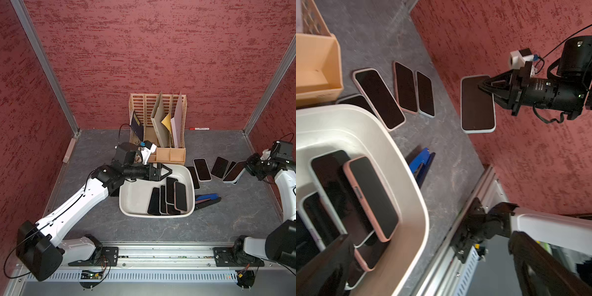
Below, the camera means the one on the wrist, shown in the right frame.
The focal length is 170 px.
### tool tip to the pale-cased phone at x=477, y=103, distance please
(Unit: cm)
34.2 centimetres.

